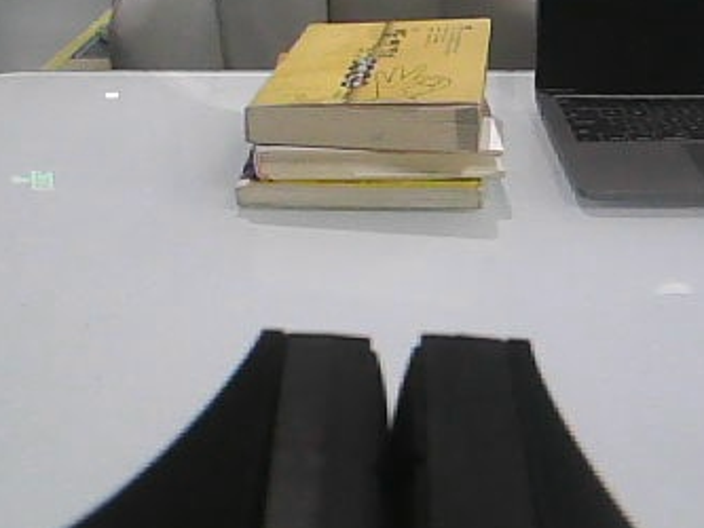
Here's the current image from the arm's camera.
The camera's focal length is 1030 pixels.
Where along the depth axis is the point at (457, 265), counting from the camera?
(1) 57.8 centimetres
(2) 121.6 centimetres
(1) 57.8 centimetres

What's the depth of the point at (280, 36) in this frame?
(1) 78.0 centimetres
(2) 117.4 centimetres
(2) 117.4 centimetres

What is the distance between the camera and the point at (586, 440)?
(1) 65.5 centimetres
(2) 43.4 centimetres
(2) 43.4 centimetres

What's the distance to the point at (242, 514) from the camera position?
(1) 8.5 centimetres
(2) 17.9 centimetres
(1) 8.5 centimetres

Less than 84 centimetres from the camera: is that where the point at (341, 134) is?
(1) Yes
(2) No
(1) Yes

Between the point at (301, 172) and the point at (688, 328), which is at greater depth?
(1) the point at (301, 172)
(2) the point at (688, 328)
(1) the point at (301, 172)

